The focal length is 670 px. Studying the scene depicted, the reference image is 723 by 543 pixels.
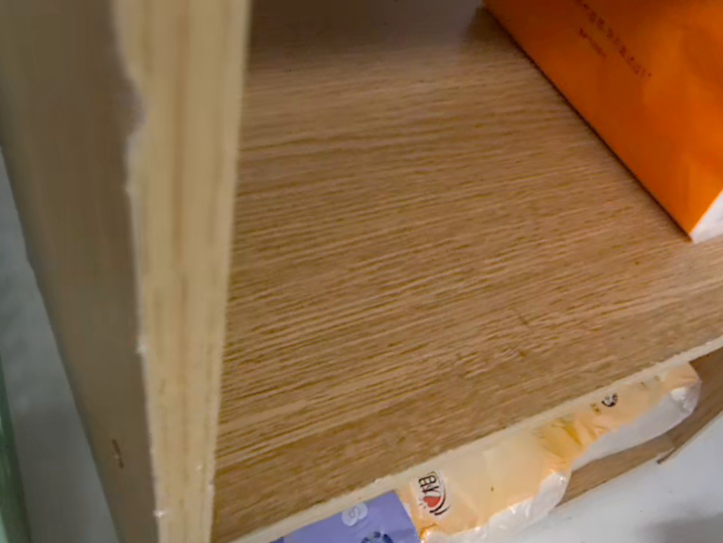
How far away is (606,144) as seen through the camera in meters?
0.293

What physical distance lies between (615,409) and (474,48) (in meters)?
0.177

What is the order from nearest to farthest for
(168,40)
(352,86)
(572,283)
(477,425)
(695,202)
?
1. (168,40)
2. (477,425)
3. (572,283)
4. (695,202)
5. (352,86)

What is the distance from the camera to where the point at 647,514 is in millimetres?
385

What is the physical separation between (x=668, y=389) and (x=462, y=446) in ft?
0.717

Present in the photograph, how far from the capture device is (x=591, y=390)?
20.8cm

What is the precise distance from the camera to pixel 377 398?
189 millimetres

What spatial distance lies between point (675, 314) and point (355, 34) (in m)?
0.171

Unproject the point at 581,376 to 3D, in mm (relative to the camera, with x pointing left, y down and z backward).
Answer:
(-70, 32, -210)

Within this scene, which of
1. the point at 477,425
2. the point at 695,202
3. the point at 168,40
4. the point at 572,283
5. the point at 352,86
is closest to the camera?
the point at 168,40

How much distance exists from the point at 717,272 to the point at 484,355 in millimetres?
113

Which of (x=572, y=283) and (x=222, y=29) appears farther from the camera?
(x=572, y=283)

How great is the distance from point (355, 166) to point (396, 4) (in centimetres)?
10.9

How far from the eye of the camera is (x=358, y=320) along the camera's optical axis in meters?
0.205

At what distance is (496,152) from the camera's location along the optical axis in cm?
27.4

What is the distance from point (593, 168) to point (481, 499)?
0.143 m

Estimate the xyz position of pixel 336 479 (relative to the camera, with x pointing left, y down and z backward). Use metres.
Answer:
(0.007, 0.052, -0.170)

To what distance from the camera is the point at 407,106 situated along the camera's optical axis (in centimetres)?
28.0

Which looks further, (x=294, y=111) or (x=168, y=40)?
(x=294, y=111)

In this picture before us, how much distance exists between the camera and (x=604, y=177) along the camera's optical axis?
27.9cm

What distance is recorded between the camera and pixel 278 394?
0.600 feet

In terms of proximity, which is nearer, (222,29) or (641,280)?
(222,29)

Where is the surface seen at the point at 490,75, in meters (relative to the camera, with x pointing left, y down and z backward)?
(-0.056, -0.077, -0.307)
